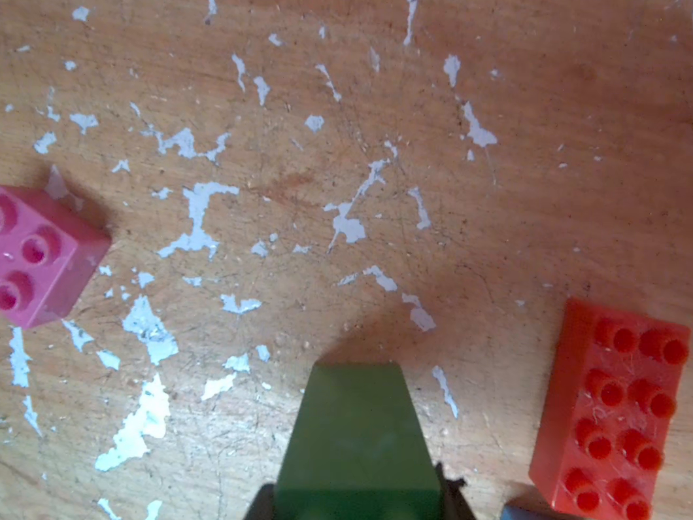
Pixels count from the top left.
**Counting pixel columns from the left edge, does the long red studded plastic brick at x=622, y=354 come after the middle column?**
yes

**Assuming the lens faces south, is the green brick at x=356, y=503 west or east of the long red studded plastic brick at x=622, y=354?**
east

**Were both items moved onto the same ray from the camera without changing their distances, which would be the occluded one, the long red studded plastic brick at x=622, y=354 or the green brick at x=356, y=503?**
the long red studded plastic brick

